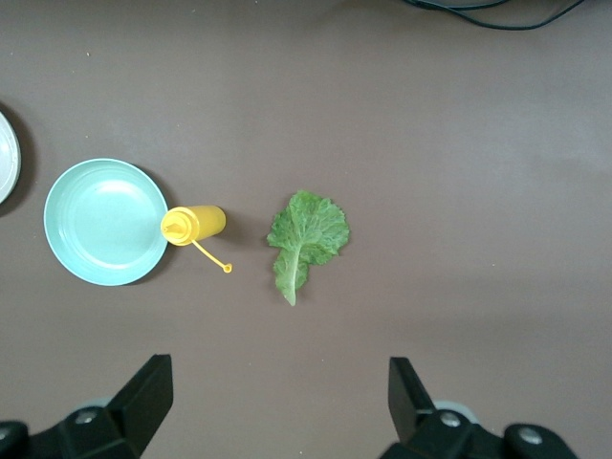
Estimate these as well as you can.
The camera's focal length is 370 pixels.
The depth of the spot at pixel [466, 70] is 22.0 inches.
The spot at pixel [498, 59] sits 21.9 inches from the camera.
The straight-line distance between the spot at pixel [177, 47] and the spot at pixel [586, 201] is 26.8 inches.
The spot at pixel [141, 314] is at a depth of 24.0 inches.
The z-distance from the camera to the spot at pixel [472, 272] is 23.2 inches.
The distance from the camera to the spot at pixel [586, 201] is 22.6 inches.
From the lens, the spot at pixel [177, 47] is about 22.3 inches away.
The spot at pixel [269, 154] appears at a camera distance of 22.8 inches.
